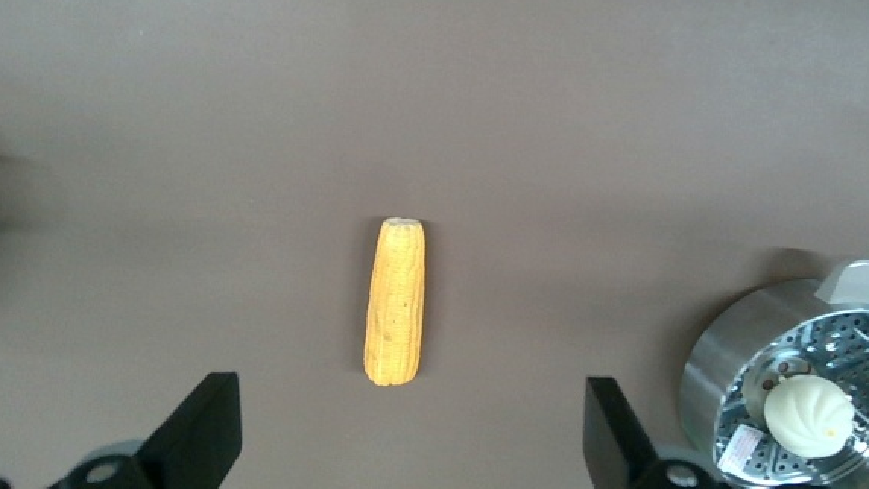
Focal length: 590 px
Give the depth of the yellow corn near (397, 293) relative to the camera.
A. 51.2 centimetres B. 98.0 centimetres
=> A.
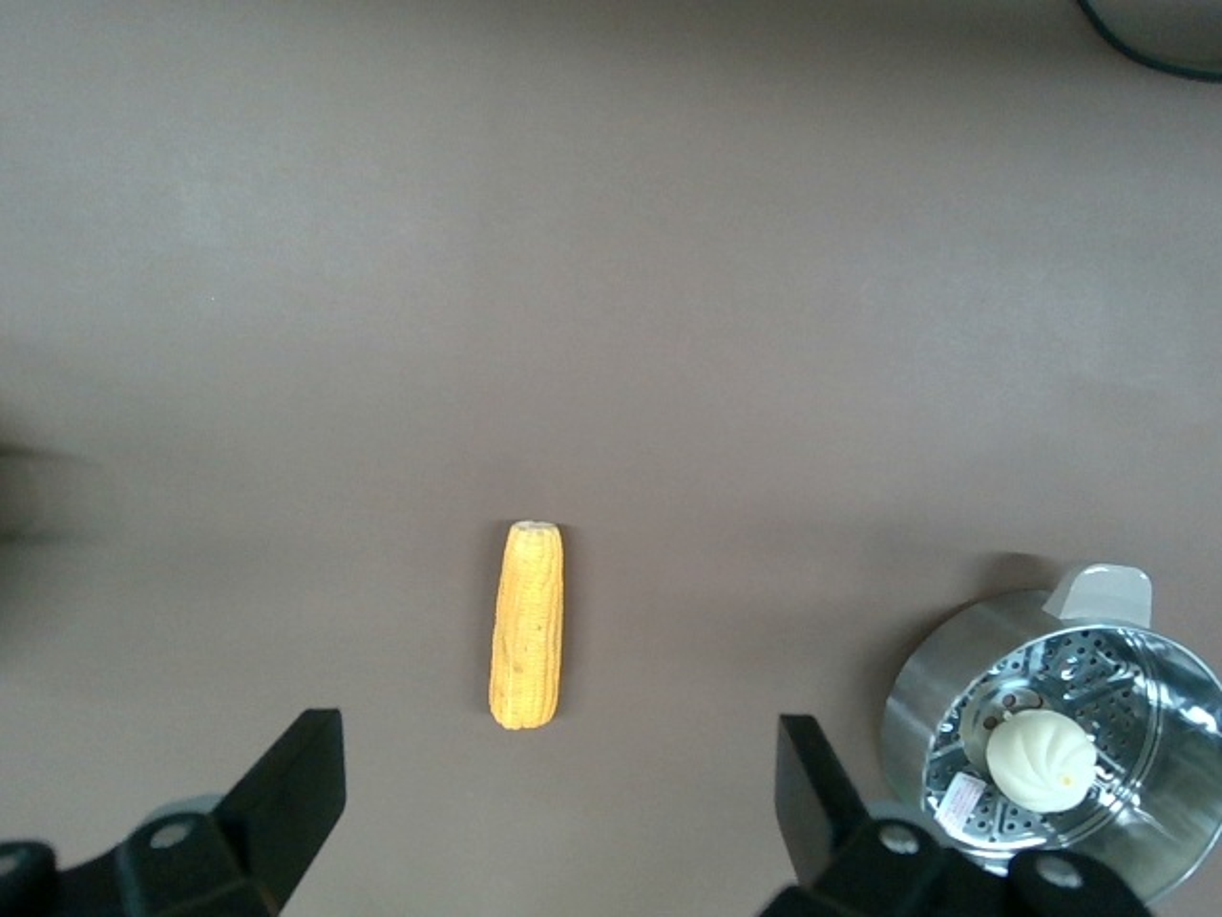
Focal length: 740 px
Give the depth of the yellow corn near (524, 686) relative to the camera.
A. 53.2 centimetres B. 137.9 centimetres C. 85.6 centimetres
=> A.
